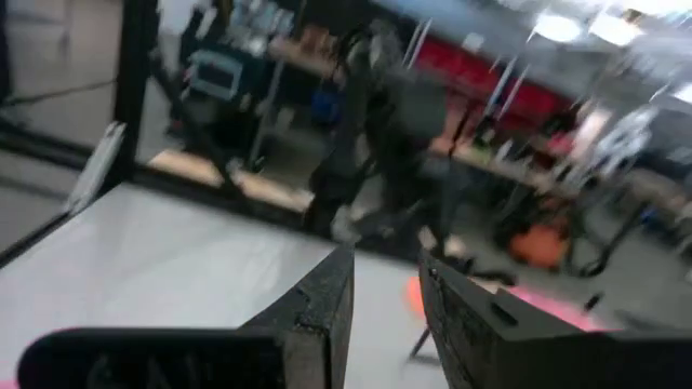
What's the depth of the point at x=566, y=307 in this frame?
0.45 m
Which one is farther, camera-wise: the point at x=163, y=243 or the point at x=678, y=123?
The point at x=678, y=123
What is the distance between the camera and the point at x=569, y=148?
3.59 m
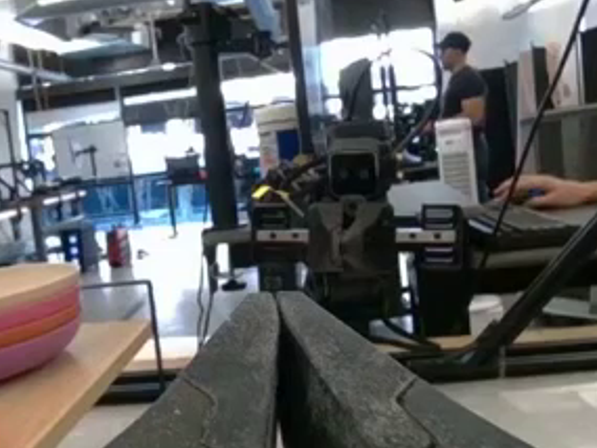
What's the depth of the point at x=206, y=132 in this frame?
1.21 m
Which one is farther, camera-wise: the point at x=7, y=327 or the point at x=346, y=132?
The point at x=346, y=132
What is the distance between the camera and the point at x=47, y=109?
5.41 m
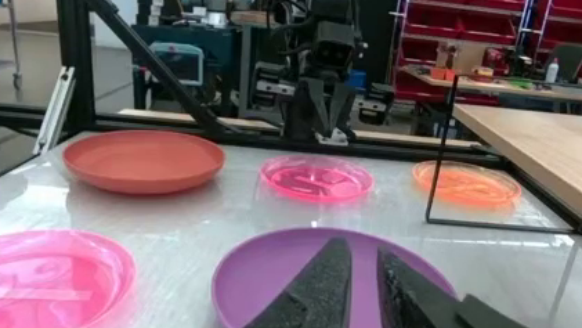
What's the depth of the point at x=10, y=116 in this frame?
0.73 m
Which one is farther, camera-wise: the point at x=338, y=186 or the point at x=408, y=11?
The point at x=408, y=11
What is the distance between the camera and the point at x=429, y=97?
3.34 m
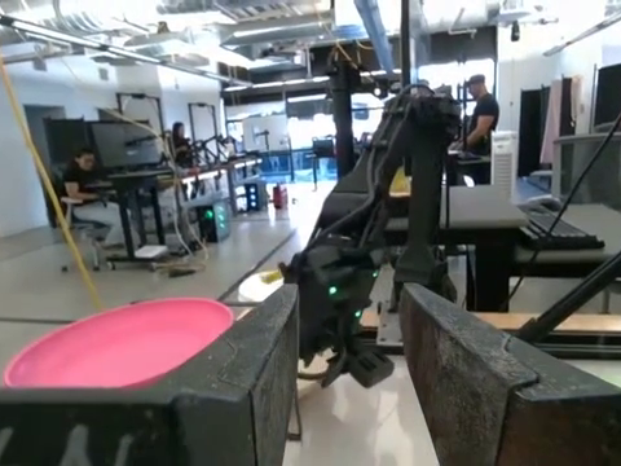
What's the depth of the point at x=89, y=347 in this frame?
0.41 m
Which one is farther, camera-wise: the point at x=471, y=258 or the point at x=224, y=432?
The point at x=471, y=258
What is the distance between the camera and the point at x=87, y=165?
3.98 m
